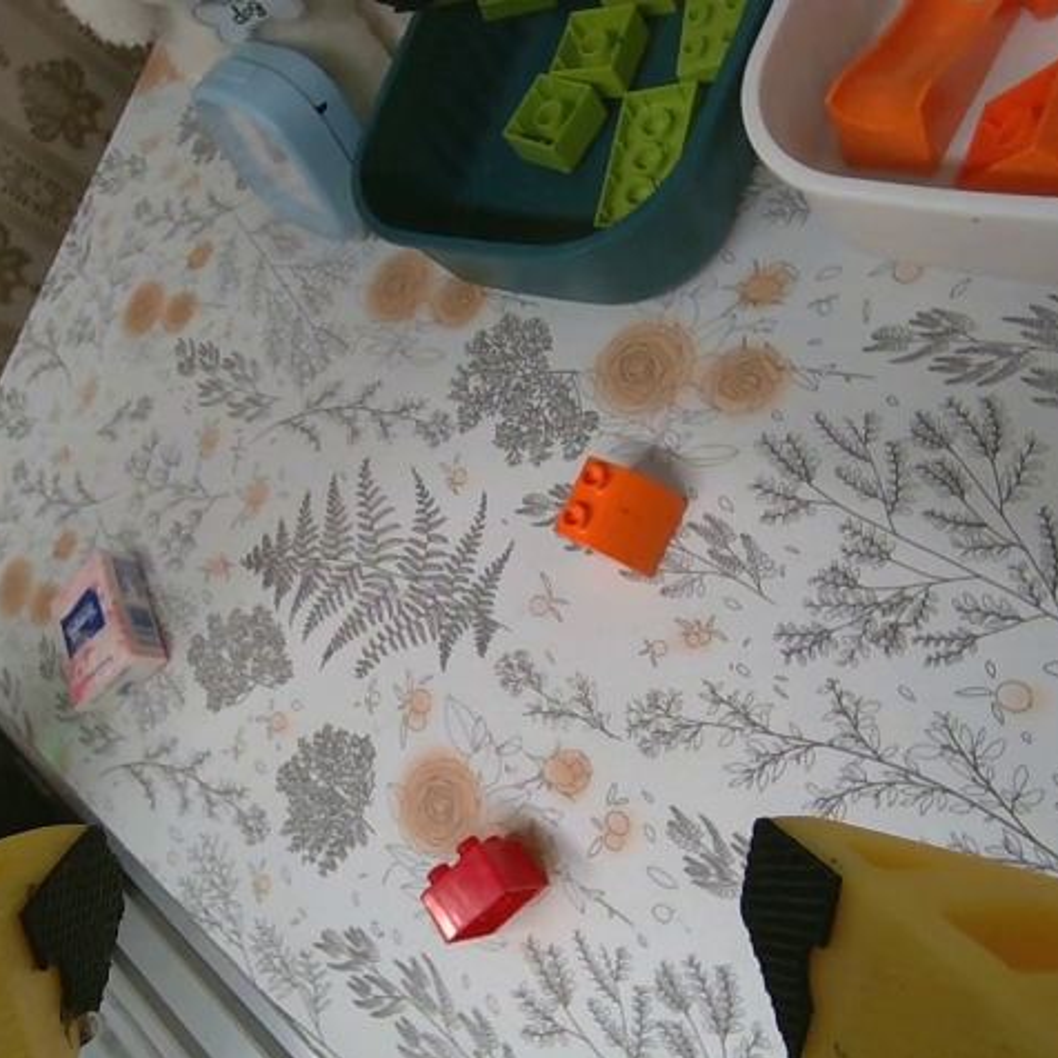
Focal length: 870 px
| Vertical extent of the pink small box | 2.8 centimetres |
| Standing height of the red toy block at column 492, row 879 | 3.1 centimetres |
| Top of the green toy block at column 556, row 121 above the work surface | 2.7 centimetres |
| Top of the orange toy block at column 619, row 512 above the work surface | 3.3 centimetres |
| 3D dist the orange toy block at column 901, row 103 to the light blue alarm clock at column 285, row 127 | 25.1 centimetres |
